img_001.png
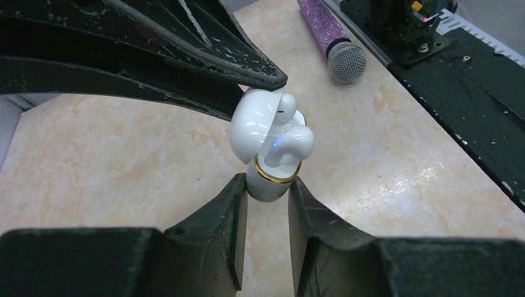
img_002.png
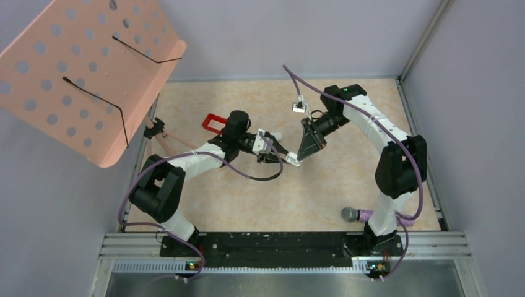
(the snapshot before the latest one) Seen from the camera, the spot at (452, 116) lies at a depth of 31.3 cm.
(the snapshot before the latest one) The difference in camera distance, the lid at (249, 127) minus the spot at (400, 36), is -27.4 cm.
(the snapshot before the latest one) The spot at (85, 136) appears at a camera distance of 49.8 cm.
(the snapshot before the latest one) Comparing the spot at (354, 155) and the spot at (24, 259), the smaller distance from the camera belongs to the spot at (24, 259).
